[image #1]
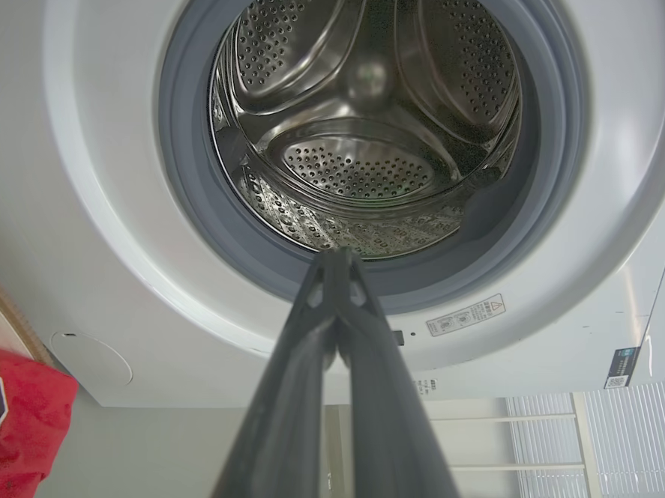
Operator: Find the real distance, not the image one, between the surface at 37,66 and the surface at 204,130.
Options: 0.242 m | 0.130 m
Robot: 0.130 m
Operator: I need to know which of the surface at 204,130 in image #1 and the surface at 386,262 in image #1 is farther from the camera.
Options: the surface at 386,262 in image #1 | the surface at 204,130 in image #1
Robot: the surface at 386,262 in image #1
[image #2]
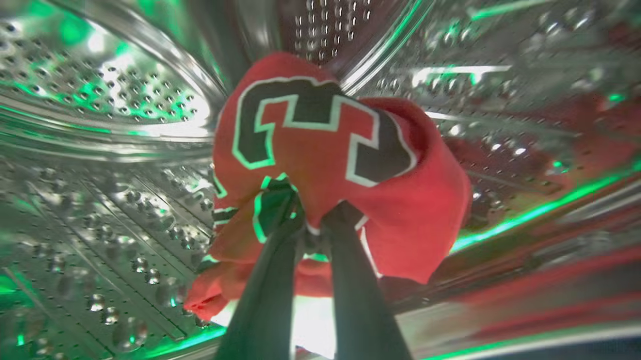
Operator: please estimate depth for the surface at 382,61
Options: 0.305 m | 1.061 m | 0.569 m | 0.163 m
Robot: 0.305 m
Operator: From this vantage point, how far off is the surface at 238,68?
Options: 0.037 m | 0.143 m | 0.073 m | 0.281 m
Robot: 0.281 m
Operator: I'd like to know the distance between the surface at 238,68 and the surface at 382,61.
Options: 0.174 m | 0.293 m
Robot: 0.174 m
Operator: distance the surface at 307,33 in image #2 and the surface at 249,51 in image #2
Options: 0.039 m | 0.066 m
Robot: 0.066 m
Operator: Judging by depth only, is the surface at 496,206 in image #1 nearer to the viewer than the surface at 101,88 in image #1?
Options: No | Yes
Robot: No
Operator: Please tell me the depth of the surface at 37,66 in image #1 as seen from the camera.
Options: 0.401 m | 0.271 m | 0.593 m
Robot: 0.271 m
